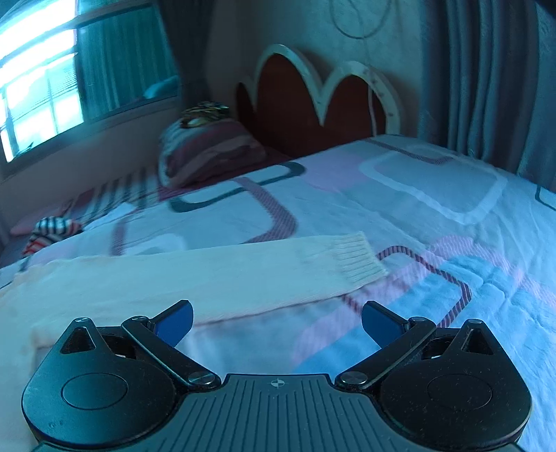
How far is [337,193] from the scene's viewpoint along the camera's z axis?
385mm

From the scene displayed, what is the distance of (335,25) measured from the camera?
744mm

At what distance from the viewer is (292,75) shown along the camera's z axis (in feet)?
3.412

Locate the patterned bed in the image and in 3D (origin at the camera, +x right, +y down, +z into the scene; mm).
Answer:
(434,195), at (243, -71, 347)

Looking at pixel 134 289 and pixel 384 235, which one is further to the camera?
pixel 384 235

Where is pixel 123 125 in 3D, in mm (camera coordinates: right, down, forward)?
(-1123, -832, 1496)

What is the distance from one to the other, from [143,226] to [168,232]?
2.34 inches

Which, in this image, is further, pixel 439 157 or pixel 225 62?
pixel 225 62

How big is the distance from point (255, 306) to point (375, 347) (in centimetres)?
10.8

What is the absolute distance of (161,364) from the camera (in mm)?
63

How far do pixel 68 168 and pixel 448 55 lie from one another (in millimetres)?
2197

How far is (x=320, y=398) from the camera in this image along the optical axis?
0.163 feet

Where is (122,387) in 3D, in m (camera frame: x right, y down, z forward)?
(-0.037, 0.035, 0.046)

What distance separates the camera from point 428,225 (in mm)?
292

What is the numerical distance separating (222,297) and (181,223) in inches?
6.88

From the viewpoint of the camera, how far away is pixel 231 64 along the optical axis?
1.607 m

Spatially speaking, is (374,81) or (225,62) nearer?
(374,81)

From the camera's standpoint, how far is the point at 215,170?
1.241 metres
